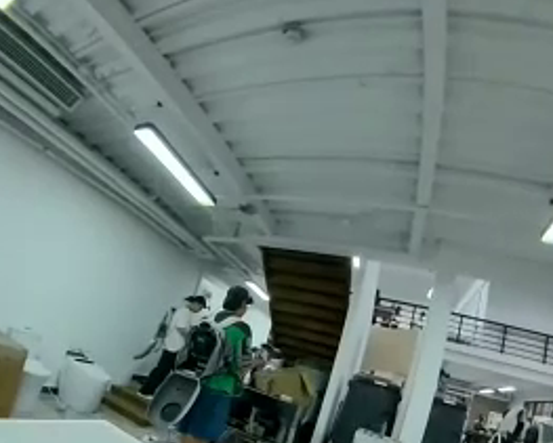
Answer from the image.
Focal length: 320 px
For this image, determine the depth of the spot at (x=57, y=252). 2.95 m
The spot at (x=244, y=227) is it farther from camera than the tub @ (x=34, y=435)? yes
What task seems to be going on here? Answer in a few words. People carrying things through a workspace
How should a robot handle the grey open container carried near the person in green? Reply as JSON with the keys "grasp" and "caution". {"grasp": "hold it firmly by the rim", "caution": "wait until the person has let go or handed it over, and move slowly near people"}
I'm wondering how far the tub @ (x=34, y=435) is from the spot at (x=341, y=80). 2.57 m
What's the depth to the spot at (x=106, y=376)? 2.86 m
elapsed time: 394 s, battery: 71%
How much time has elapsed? The elapsed time is 394 s.
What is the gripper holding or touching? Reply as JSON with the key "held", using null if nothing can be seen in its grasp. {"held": null}
